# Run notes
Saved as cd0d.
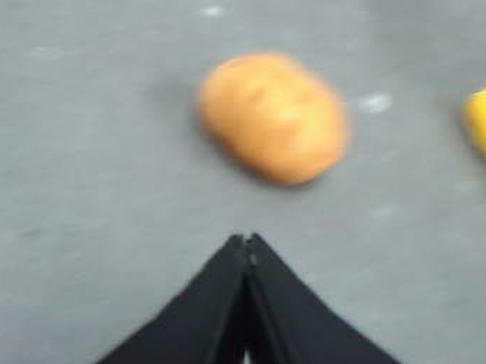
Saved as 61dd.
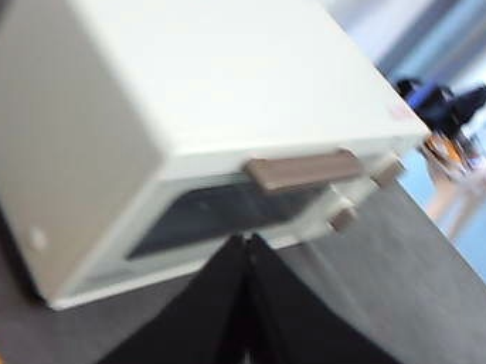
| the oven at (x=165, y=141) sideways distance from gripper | 0.049m to the left |
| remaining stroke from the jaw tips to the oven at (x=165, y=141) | 0.255m |
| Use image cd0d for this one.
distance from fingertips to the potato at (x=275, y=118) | 0.219m |
